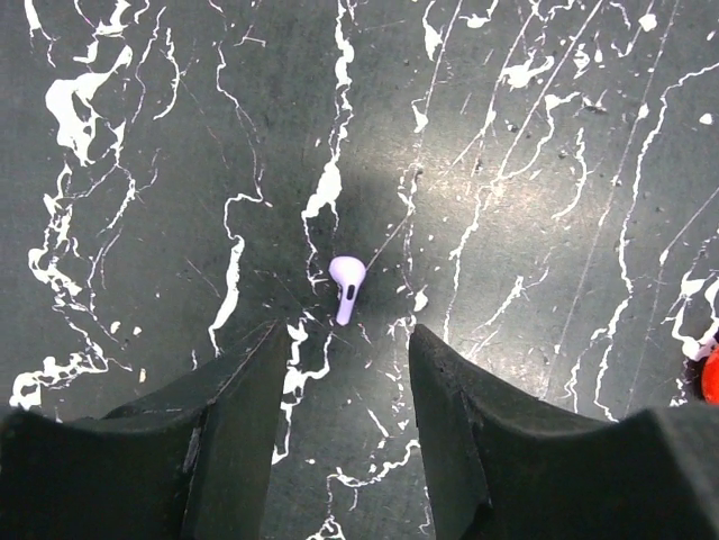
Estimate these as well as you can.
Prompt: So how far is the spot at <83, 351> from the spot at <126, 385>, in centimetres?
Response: Approximately 2.8 centimetres.

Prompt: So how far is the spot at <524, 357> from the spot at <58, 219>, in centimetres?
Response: Approximately 23.8 centimetres.

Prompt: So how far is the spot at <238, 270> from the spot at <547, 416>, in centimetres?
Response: Approximately 16.9 centimetres.

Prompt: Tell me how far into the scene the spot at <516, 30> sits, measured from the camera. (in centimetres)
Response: I'd estimate 18.8 centimetres.

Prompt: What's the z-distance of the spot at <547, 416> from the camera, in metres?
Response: Maybe 0.071 metres.

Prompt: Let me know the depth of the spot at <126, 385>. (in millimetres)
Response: The depth is 229 millimetres.

